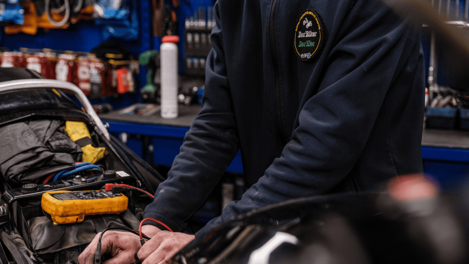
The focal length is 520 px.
Going straight from the yellow multimeter at 81,205 to the spot at pixel 22,200 covers 0.141 metres.
Going straight from the spot at pixel 4,102 to the spot at pixel 177,197 covers 0.555 metres.
The depth at the yellow multimeter at 81,205 is 1.034 metres.
The camera sees the spot at pixel 22,200 at a depth of 1.075 metres.
